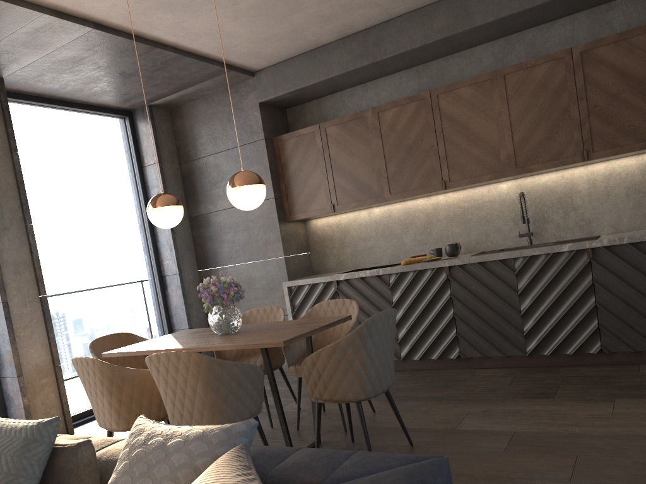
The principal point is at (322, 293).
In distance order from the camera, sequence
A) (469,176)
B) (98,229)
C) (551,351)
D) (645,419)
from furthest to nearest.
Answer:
(98,229) → (469,176) → (551,351) → (645,419)

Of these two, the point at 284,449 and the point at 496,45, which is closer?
the point at 284,449

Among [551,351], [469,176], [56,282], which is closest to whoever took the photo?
[551,351]

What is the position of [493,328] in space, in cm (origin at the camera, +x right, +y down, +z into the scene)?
(141, 29, 460)

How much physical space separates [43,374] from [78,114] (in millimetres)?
2570

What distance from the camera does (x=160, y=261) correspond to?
6096mm

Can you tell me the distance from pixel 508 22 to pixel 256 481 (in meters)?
4.36

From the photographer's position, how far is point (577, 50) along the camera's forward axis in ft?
13.8

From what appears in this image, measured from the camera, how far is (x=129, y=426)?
3.07 meters

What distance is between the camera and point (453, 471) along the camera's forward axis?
2809mm

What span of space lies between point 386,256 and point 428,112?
4.80 ft

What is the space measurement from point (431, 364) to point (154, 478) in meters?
3.64

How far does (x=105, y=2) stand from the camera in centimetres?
370

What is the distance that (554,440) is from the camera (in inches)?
117

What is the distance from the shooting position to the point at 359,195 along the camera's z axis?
5.30m

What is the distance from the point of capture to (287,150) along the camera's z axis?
5.63m

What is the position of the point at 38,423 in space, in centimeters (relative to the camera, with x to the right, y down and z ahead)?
(-99, 45, 194)

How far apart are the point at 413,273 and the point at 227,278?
1.92 meters

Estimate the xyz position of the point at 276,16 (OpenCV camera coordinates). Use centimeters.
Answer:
(-36, -216, 433)

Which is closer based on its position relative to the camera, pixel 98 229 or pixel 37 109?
pixel 37 109

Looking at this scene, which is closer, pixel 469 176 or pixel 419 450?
pixel 419 450

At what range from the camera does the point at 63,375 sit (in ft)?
16.6

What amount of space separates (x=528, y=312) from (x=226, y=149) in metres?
3.41
